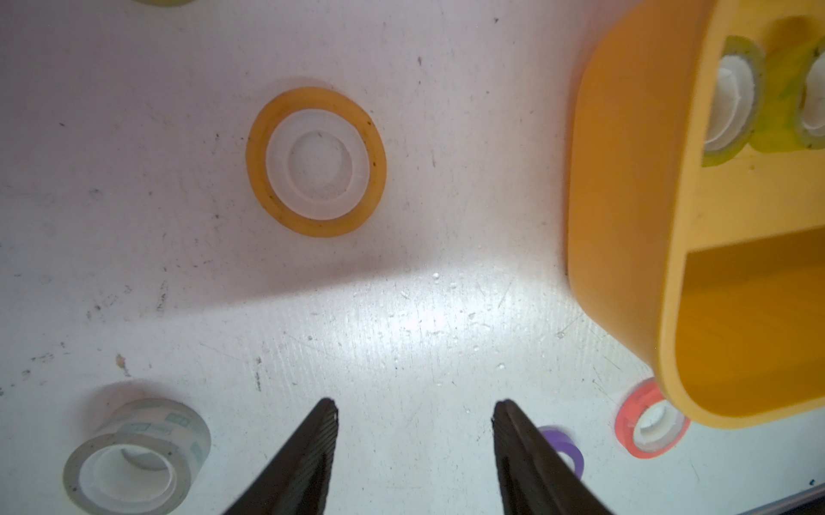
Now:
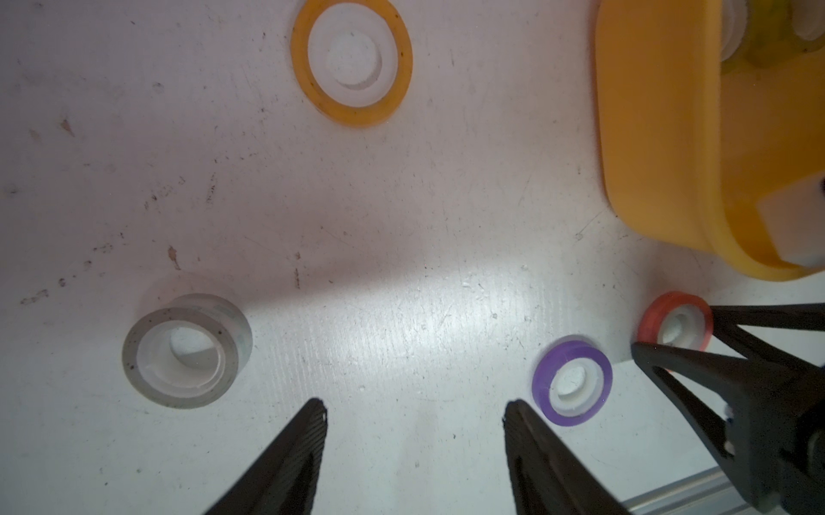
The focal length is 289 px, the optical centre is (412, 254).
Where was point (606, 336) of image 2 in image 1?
[581, 425]
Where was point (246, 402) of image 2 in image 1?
[206, 495]
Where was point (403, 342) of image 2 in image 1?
[370, 437]
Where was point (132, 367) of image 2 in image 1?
[74, 489]
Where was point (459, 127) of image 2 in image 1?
[437, 230]
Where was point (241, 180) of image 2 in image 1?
[195, 287]
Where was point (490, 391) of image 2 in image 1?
[458, 478]
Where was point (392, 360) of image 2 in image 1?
[358, 453]
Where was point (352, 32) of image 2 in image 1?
[319, 133]
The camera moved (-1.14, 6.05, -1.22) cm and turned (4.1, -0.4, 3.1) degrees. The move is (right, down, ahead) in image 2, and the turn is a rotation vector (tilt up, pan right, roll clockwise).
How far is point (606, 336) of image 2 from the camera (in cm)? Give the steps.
In image 1: (581, 425)
Lens distortion: small, but non-square pixels can throw off triangulation
Estimated depth ≈ 19.1 cm
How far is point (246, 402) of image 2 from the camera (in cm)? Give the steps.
In image 1: (206, 495)
Lens distortion: small, but non-square pixels can throw off triangulation
Estimated depth ≈ 15.5 cm
